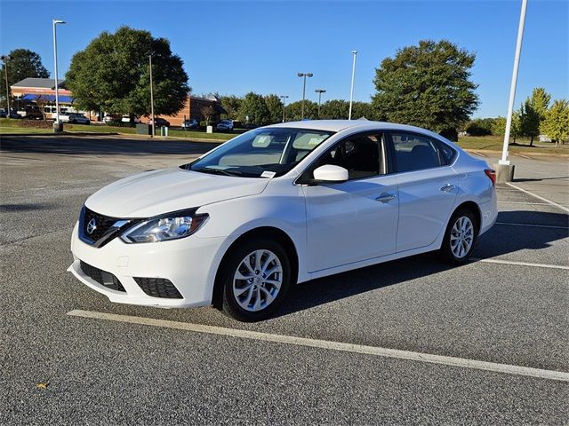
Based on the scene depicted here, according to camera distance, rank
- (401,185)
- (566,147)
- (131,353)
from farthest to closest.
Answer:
(566,147) → (401,185) → (131,353)

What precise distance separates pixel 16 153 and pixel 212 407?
20.2m

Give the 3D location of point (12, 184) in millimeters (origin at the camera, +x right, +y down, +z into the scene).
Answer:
(-6150, -654, 11195)

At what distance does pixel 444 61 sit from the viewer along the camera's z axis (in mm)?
62625

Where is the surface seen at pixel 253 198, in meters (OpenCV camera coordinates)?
(-0.24, -0.11, 3.87)

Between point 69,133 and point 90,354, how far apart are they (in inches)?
1515

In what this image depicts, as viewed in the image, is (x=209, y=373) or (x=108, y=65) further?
(x=108, y=65)

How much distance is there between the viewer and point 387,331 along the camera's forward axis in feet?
12.9

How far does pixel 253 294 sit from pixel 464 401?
5.68 feet

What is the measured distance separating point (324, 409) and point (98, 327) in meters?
1.91

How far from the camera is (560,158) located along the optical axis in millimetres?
35219

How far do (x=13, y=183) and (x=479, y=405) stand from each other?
11.3 meters

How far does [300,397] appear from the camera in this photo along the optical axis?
2.94 metres

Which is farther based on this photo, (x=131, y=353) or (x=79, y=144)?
(x=79, y=144)

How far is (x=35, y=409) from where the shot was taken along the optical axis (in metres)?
2.71

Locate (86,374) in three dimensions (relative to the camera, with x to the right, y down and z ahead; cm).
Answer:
(-124, 102, 309)

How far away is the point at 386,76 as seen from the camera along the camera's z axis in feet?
198

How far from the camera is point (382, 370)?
3.30 metres

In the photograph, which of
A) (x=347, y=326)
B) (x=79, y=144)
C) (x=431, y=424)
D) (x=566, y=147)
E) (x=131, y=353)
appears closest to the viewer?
(x=431, y=424)

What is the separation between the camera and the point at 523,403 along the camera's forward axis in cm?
299

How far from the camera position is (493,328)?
408 cm

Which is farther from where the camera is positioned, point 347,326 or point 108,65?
point 108,65

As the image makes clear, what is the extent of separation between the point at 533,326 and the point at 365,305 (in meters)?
1.41
